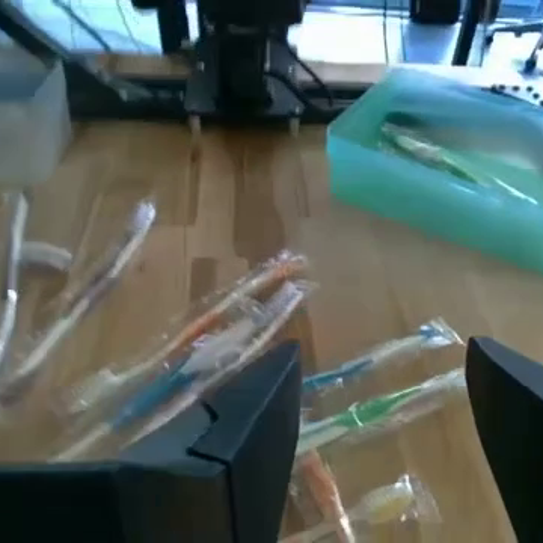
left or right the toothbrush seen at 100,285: left
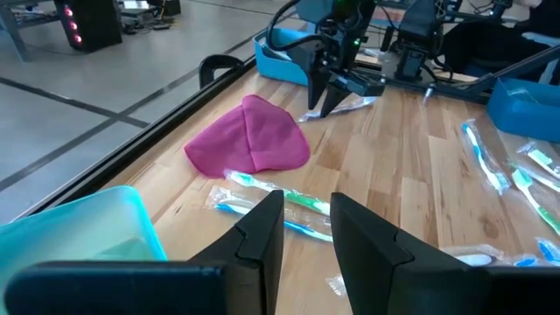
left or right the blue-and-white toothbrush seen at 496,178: right
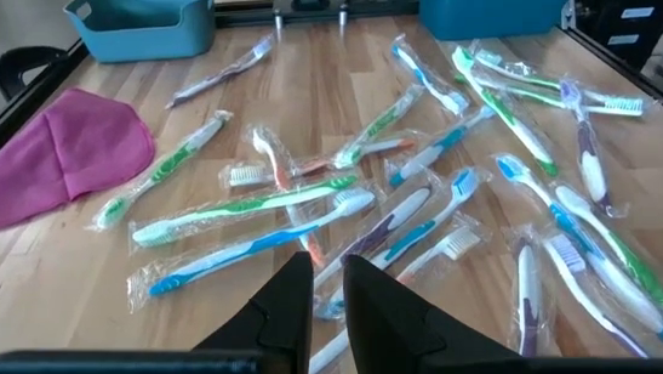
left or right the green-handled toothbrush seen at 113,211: left
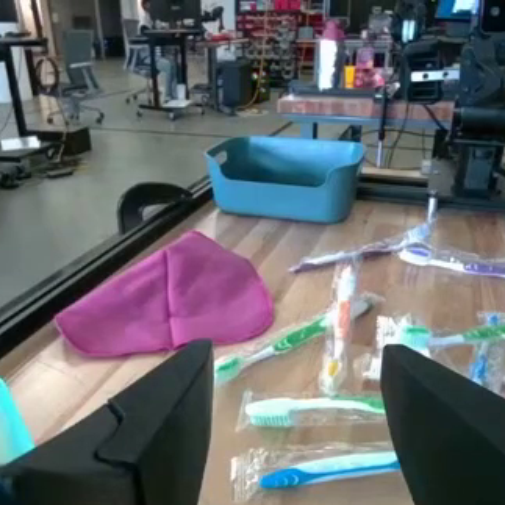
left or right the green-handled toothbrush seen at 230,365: left
